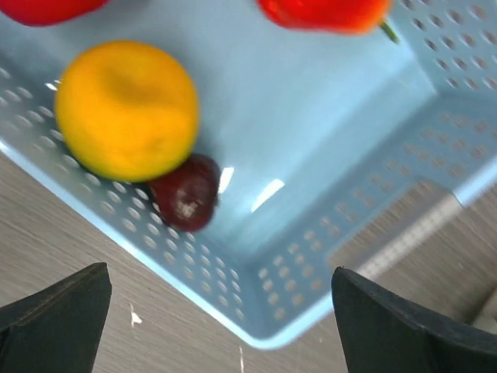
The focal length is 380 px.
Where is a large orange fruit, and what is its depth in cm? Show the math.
Location: (125, 106)
Edges: (103, 43), (153, 178)
Apparent span = √((153 − 103)² + (178 − 43)²) = 144 px
Physical span ≈ 7.2 cm
Depth = focal length × physical span / apparent span = 380 × 7.2 / 144 = 19.0 cm
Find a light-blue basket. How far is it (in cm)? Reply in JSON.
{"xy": [325, 123], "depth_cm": 26.4}
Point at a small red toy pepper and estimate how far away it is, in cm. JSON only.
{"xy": [354, 16], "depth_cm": 20.0}
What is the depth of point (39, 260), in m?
0.286
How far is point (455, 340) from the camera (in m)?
0.076
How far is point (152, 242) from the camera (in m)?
0.216
